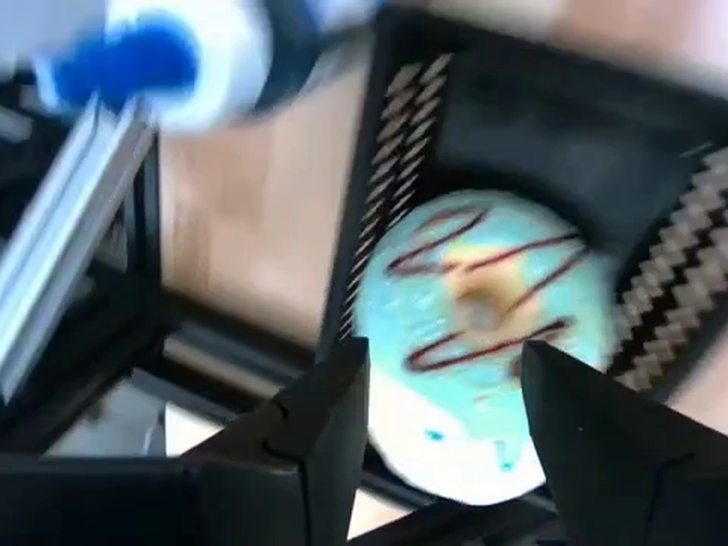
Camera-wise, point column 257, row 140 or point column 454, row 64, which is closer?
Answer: Point column 454, row 64.
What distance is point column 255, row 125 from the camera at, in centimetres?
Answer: 20.8 centimetres.
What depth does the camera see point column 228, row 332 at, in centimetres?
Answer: 26.6 centimetres.
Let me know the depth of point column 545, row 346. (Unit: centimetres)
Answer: 9.8 centimetres.
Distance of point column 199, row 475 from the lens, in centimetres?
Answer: 3.7 centimetres.
